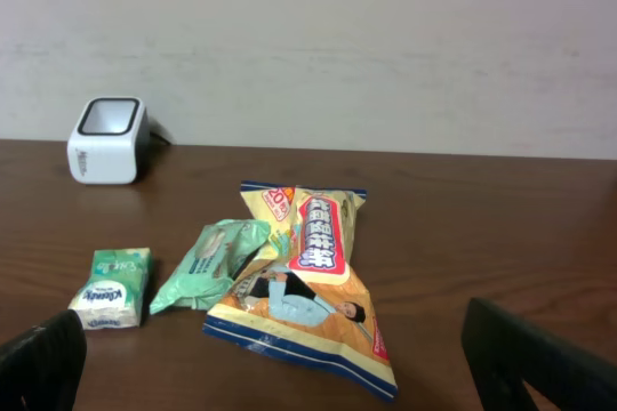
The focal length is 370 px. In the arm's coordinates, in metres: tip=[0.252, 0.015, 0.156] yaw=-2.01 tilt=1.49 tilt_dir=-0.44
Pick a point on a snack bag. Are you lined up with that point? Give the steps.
Snack bag: at (295, 313)
Spot straight below the gripper: below the picture
Error right in the picture ≈ 0.022 m
Error up in the picture ≈ 0.127 m
Picture right, in the arm's axes = (cos(yaw), sin(yaw)) = (cos(-2.01), sin(-2.01)) = (-0.425, -0.905)
Picture up, in the arm's axes = (-sin(yaw), cos(yaw)) = (0.905, -0.425)
Move = error right × picture right + error up × picture up = 0.022 × (-0.425, -0.905) + 0.127 × (0.905, -0.425) = (0.106, -0.074) m
New position = tip + move = (0.252, 0.015) + (0.106, -0.074) = (0.358, -0.059) m
Distance to move = √(0.106² + (-0.074)²) = 0.129 m
Lined up (within 0.02 m)? 0.129 ≥ 0.02, so no
